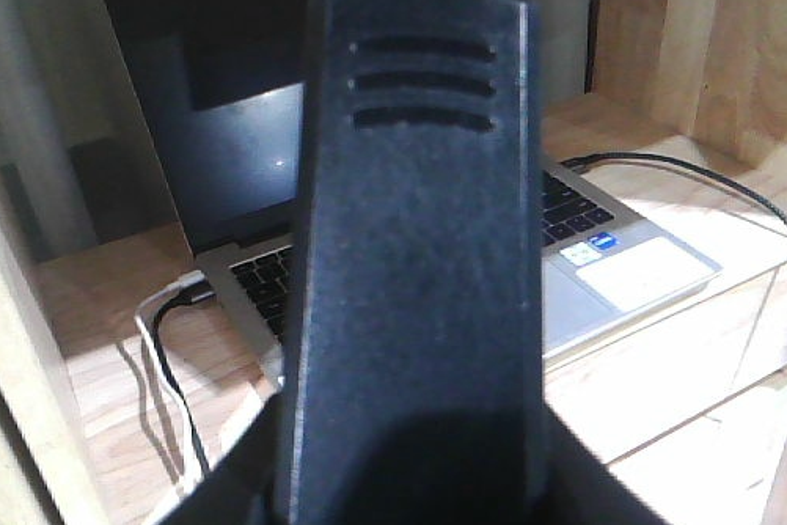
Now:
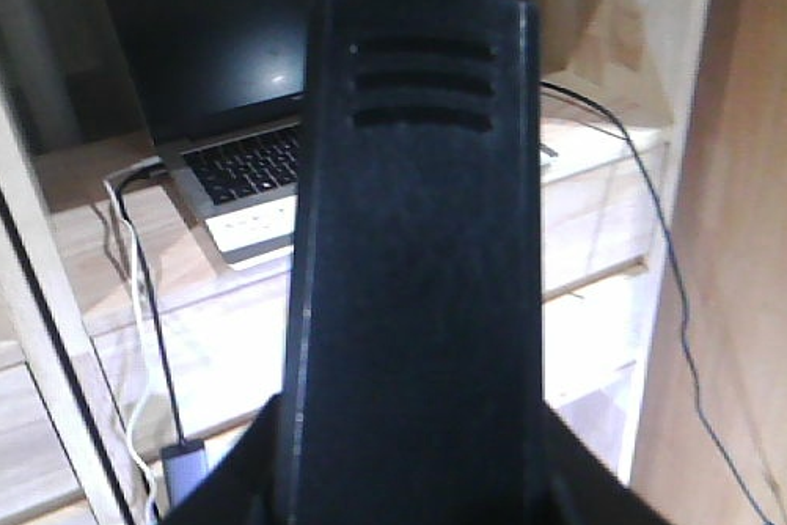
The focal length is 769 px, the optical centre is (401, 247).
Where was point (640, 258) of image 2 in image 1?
[784, 368]
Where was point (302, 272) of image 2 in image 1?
moved
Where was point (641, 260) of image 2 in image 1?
[785, 369]
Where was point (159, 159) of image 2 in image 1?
[201, 275]
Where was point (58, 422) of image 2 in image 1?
out of view
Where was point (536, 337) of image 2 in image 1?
on the gripper
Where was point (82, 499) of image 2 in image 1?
out of view
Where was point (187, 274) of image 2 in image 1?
hidden
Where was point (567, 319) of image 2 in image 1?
[703, 449]
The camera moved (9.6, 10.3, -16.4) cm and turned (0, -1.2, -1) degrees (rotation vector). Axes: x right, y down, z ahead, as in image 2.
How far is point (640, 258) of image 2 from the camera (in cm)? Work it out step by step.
Match in image 1: (784, 368)
Lens distortion: small
Without the rotation = (784, 368) rotated by (0, 1.2, 1) degrees = (802, 376)
Shift in x = 802 − 640 = 162 px
Pixels from centre = 802 − 401 = 401 px
Depth = (focal length × move right − pixels from centre × move ahead) ÷ shift = (769 × 9.6 − 401 × (-16.4)) ÷ 162 = (7382.4 − (-6576.4)) ÷ 162 = 13958.8 ÷ 162 = 86.2 cm
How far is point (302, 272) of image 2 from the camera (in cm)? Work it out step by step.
Match in image 1: it moved, so can't triangulate
Depth ≈ 9.5 cm
